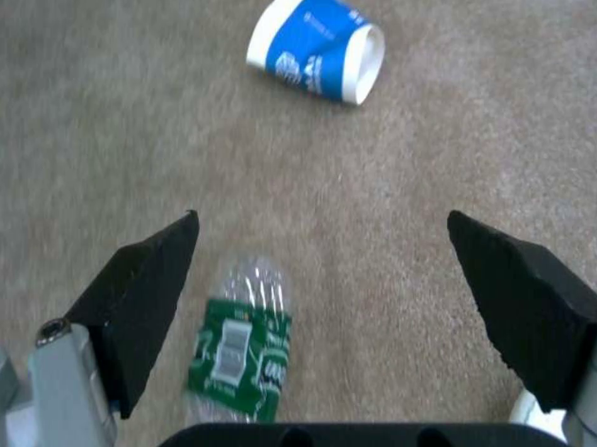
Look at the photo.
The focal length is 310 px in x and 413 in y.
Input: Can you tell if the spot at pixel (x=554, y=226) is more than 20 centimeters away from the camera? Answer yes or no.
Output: yes
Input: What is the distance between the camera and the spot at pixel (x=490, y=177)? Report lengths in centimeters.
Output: Its depth is about 33.3 centimeters.
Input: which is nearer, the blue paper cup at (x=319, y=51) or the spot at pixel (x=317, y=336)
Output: The spot at pixel (x=317, y=336) is nearer.
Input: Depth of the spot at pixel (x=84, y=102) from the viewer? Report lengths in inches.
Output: Estimated at 15.0 inches.
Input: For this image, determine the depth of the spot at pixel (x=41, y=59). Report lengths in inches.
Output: Looks like 15.8 inches.
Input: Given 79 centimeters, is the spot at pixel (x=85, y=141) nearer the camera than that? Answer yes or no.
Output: yes
